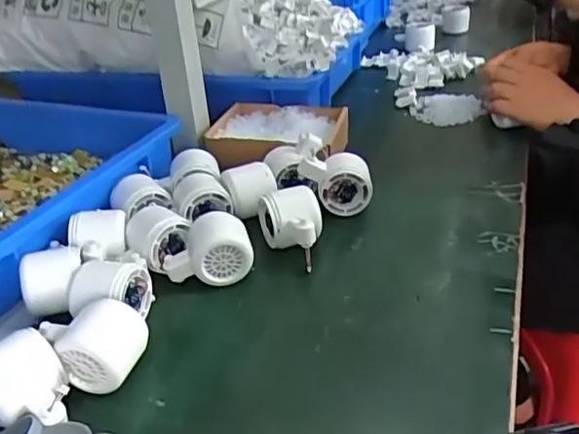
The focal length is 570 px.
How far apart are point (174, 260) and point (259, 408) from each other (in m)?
0.185

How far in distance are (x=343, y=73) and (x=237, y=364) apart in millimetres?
826

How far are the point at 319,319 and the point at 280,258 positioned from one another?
0.105m

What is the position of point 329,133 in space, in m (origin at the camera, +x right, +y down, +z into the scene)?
(0.058, -0.119, 0.817)

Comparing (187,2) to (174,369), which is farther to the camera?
(187,2)

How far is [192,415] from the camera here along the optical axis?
42.9 centimetres

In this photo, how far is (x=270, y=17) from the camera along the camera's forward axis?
92.8 cm

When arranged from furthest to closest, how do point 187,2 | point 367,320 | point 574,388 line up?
1. point 574,388
2. point 187,2
3. point 367,320

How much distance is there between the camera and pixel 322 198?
0.656 metres

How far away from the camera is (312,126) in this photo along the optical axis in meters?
0.825

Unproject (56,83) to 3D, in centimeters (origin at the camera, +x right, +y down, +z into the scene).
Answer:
(-40.4, -23.2, 99.1)

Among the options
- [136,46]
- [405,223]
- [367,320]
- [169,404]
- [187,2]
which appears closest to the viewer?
[169,404]

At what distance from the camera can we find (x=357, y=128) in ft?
2.977

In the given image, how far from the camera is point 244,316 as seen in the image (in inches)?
20.43

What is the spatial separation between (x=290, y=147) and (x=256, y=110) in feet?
0.584

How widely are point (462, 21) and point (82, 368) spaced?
148.4cm

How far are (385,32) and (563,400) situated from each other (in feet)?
3.538

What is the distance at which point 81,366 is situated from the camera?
1.422 ft

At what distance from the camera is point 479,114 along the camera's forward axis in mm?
922

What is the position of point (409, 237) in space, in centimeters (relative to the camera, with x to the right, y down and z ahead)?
(12.8, 2.2, 60.7)

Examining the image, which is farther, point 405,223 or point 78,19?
point 78,19

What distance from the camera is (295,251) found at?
58.8 centimetres

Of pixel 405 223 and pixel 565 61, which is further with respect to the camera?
pixel 565 61
